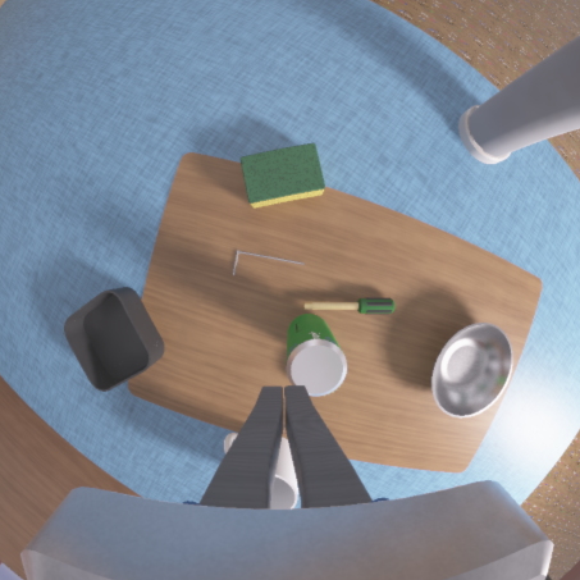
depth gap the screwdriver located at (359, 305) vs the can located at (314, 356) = 11.4 cm
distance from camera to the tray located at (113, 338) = 39.0 cm
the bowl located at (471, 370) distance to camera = 39.4 cm
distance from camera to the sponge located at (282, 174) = 33.6 cm
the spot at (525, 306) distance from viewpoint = 38.8 cm
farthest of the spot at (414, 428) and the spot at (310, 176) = The spot at (414, 428)
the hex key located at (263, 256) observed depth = 37.9 cm
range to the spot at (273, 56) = 35.5 cm
